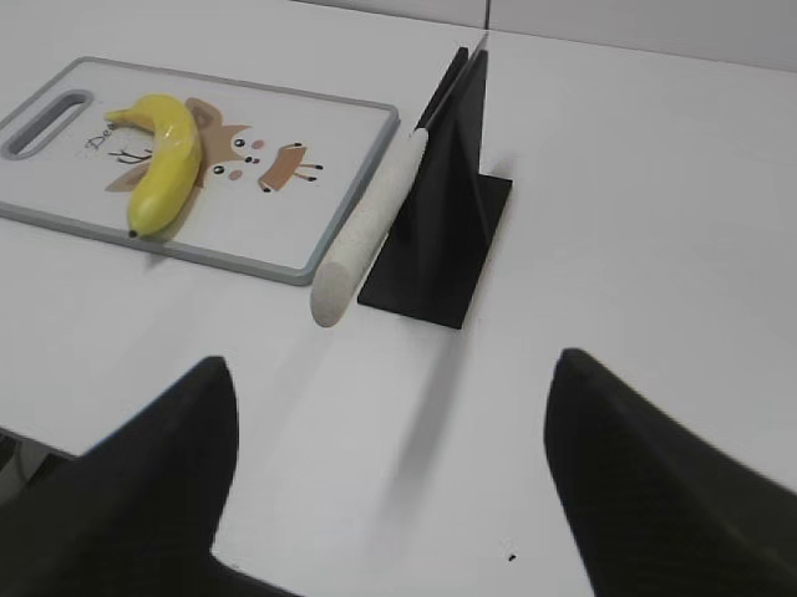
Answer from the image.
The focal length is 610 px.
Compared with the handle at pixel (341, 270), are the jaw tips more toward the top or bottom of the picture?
bottom
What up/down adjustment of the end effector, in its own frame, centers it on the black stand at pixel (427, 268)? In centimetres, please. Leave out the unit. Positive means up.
-9.2
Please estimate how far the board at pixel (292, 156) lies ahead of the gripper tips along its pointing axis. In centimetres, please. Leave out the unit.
43.2
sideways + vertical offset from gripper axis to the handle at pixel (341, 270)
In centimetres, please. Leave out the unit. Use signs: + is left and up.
+2.1, -3.7
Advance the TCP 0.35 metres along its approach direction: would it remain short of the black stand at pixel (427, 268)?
nope
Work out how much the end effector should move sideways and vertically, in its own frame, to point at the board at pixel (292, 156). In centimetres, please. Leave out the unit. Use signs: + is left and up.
+8.2, -5.2
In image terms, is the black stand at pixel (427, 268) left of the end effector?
nope
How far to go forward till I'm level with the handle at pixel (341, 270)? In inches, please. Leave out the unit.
5.9
